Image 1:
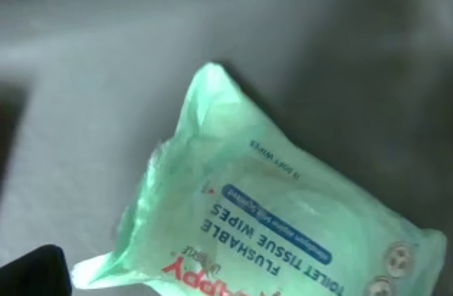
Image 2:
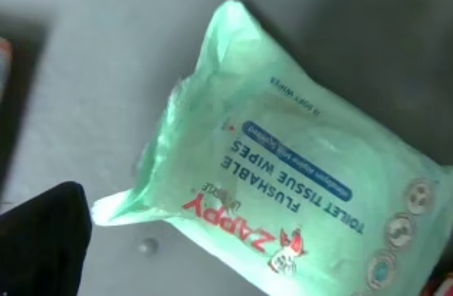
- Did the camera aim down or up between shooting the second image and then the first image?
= up
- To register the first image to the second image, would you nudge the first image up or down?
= up
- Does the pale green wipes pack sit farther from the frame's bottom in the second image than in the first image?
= yes
